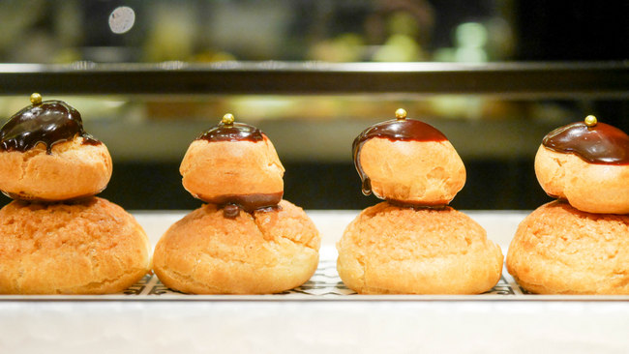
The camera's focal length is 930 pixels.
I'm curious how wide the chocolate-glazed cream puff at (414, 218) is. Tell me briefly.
Around 2.9 inches across.
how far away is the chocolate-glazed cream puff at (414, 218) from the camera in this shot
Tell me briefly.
Roughly 15.6 inches.
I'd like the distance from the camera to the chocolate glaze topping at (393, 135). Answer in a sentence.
It's roughly 15.3 inches from the lens.
